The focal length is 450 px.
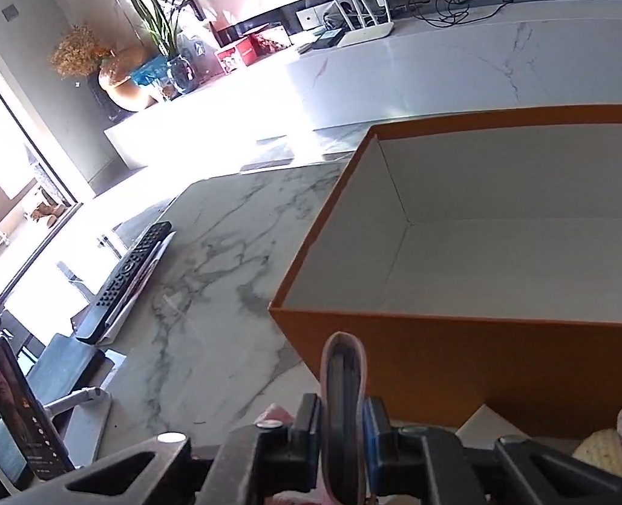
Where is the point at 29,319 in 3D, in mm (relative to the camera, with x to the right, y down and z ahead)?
(-1588, 330, 2173)

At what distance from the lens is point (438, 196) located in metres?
0.414

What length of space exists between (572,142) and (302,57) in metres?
1.424

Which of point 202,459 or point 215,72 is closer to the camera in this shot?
point 202,459

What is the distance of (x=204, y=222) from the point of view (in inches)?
25.61

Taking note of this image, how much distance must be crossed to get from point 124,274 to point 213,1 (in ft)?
5.509

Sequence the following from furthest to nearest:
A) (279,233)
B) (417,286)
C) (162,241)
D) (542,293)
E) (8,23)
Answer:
(8,23) > (162,241) > (279,233) > (417,286) > (542,293)

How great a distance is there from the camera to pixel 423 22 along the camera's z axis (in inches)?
53.59

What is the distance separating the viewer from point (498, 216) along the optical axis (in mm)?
402

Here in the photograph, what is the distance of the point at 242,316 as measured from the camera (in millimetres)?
459

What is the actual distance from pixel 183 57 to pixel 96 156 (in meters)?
0.974

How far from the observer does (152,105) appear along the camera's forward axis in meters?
2.146

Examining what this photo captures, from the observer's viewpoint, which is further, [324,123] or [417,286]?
[324,123]

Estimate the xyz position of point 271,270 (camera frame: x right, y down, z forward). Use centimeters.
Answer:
(-4.3, 1.9, 49.6)

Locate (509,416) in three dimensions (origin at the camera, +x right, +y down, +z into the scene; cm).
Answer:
(12.3, 10.0, 24.9)

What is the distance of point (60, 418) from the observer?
447 mm

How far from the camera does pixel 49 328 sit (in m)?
2.205

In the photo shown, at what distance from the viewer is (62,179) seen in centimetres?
251.6

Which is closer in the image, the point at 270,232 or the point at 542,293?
the point at 542,293

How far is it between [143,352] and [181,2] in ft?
6.199

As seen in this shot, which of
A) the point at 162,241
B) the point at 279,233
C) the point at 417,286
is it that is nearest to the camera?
the point at 417,286

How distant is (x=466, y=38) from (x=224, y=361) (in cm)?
125.8

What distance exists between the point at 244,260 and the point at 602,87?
124.1cm
